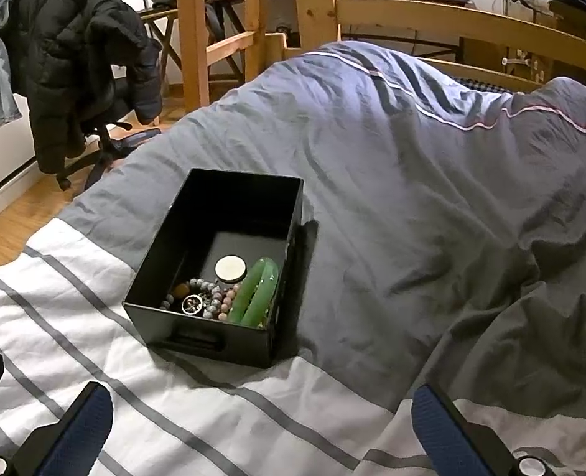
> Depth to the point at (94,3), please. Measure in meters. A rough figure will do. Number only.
0.99
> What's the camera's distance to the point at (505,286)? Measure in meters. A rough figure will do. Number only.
0.32
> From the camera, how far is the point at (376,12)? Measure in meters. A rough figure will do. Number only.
0.79
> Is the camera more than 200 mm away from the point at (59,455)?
no
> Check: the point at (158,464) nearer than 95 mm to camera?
no
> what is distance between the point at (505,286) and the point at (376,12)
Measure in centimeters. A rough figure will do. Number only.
75
